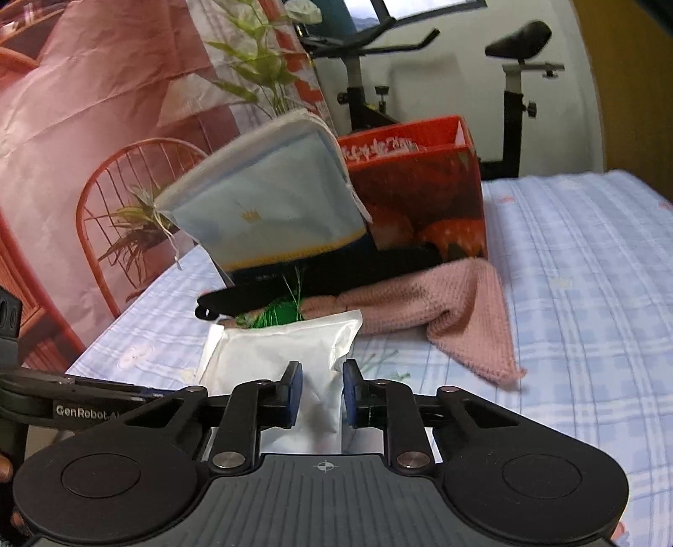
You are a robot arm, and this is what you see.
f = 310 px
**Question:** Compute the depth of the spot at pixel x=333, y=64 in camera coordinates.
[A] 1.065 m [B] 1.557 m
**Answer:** [A] 1.065 m

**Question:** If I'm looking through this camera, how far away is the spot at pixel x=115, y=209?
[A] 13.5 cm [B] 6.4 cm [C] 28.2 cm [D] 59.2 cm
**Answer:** [D] 59.2 cm

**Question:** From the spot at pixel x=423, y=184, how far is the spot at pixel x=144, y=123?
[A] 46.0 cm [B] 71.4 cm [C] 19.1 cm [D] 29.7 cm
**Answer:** [B] 71.4 cm

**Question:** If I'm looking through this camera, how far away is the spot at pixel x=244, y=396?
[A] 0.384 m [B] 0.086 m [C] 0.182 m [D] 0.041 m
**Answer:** [B] 0.086 m

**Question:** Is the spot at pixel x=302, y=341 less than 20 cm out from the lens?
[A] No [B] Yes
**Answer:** [B] Yes

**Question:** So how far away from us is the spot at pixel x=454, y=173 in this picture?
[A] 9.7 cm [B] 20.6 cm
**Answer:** [B] 20.6 cm

